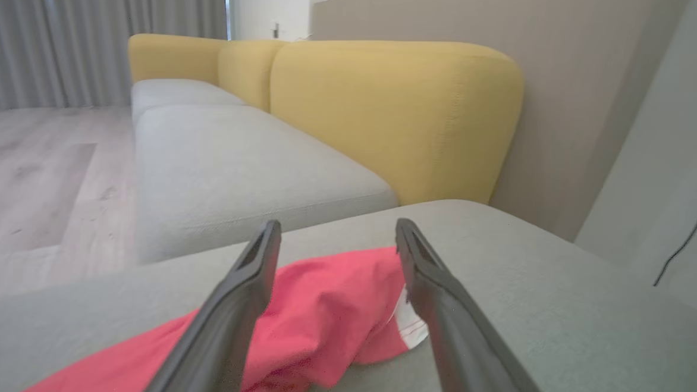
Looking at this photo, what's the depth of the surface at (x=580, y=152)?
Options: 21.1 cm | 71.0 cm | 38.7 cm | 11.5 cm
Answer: 71.0 cm
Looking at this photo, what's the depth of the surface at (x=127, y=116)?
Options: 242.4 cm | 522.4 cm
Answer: 242.4 cm
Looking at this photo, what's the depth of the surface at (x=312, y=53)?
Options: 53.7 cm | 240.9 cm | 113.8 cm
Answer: 113.8 cm
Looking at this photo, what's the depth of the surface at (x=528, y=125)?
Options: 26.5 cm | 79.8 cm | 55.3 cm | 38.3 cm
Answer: 79.8 cm
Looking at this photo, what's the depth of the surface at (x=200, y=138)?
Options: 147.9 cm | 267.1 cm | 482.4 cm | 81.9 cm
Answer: 81.9 cm
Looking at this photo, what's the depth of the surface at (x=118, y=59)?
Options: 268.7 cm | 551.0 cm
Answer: 268.7 cm
